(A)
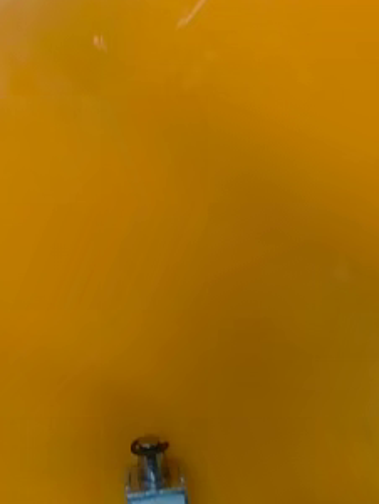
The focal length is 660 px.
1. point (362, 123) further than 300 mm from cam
no
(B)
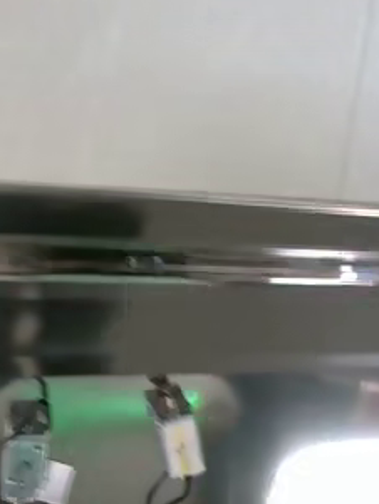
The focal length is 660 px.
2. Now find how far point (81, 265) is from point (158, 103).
about 47 mm
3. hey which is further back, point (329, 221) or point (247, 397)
point (247, 397)
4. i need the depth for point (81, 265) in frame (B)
about 176 mm
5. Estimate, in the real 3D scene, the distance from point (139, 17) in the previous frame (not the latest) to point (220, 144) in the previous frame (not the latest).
about 24 mm
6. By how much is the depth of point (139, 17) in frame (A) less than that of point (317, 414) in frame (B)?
109 mm
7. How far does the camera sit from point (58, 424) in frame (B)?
about 187 mm
